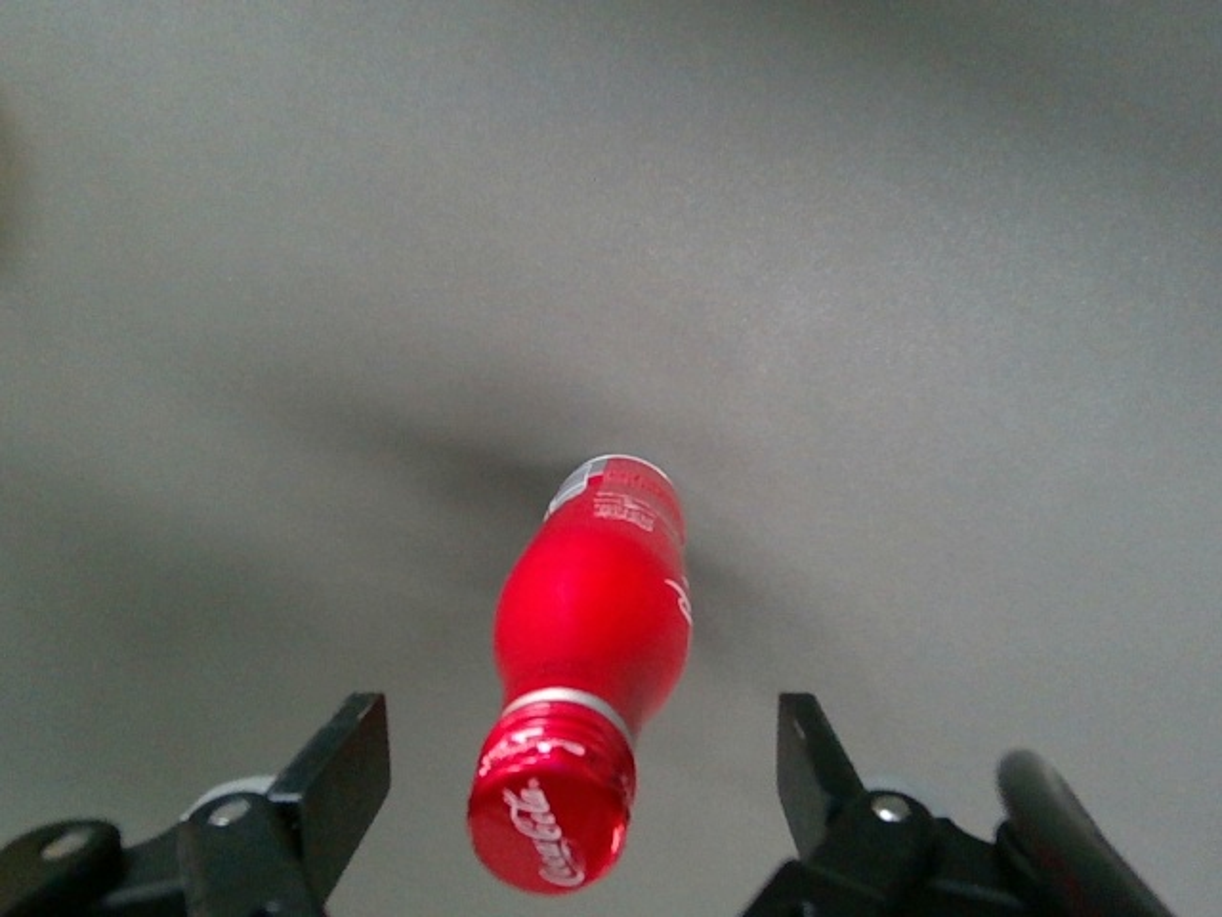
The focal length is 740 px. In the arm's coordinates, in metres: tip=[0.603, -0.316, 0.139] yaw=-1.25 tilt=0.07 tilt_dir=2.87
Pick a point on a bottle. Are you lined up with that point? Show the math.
Bottle: at (594, 612)
Going straight down, the gripper lands at: (573, 712)
Error right in the image ≈ 0.005 m
Error up in the image ≈ 0.021 m
Image right, in the arm's axes = (cos(yaw), sin(yaw)) = (cos(-1.25), sin(-1.25)) = (0.315, -0.949)
Image up, in the arm's axes = (-sin(yaw), cos(yaw)) = (0.949, 0.315)
Move = error right · image right + error up · image up = 0.005 · (0.315, -0.949) + 0.021 · (0.949, 0.315) = (0.022, 0.002) m
Goal = tip + move = (0.603, -0.316) + (0.022, 0.002) = (0.625, -0.314) m
Length of the move = √(0.022² + 0.002²) = 0.022 m
Lined up (within 0.02 m)? 0.022 ≥ 0.02, so no
